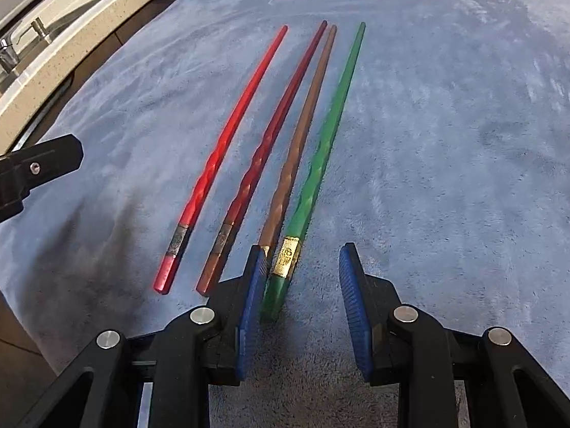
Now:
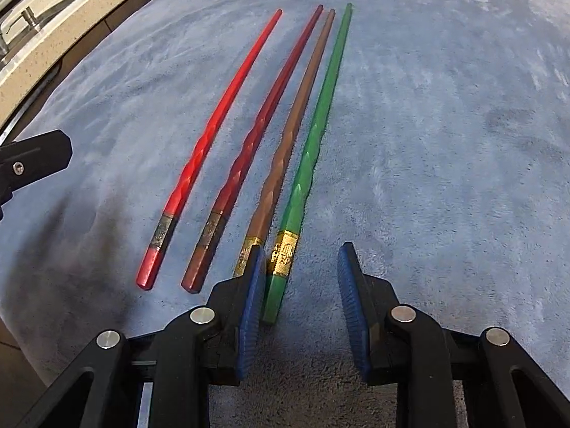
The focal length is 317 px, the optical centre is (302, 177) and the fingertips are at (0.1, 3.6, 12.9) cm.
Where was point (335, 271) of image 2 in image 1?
[336, 275]
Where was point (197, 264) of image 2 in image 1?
[211, 270]
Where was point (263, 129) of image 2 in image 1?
[270, 145]
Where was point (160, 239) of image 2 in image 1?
[176, 247]
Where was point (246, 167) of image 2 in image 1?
[255, 181]
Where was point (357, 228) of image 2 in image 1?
[357, 236]
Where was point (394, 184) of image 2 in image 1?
[391, 195]
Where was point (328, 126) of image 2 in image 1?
[334, 142]
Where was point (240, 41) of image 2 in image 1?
[247, 57]
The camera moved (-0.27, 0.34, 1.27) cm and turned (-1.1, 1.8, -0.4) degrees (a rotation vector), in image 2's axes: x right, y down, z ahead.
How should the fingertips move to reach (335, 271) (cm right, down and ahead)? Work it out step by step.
Same point in image 1: (336, 275)
Lens distortion: small
Corrected for the turn = (336, 275) rotated by (1.1, -1.8, 0.4) degrees = (325, 268)
Disparity in x = 325 − 335 = -10 px
Pixels from centre = 325 − 302 = 23 px
Depth = (focal length × move right − pixels from centre × move ahead) ÷ disparity = (317 × (-0.27) − 23 × 1.27) ÷ (-10) = (-85.59 − 29.21) ÷ (-10) = -114.8 ÷ (-10) = 11.5 cm
Right of the camera = (x − centre x) × depth ÷ focal length = (335 − 302) × 11.5 ÷ 317 = 1.2 cm
Down from the camera = (y − centre y) × depth ÷ focal length = (271 − 177) × 11.5 ÷ 317 = 3.4 cm
Offset = (right, down, depth) − fingertips = (1.2, 3.4, 11.5) − (0.1, 3.6, 12.9) = (1.1, -0.2, -1.4) cm
Would closing now pinch that exact spot? yes
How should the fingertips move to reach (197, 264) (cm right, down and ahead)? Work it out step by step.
Same point in image 1: (211, 270)
Lens distortion: small
Corrected for the turn = (211, 270) rotated by (1.1, -1.8, 0.4) degrees = (200, 264)
Disparity in x = 200 − 197 = 3 px, too small to triangulate
Depth by eye ≈ 13.0 cm
Right of the camera ≈ -4.6 cm
Down from the camera ≈ 3.8 cm
Offset = (right, down, depth) − fingertips = (-4.6, 3.8, 13.0) − (0.1, 3.6, 12.9) = (-4.7, 0.2, 0.1) cm
Would closing now pinch that exact spot? maybe
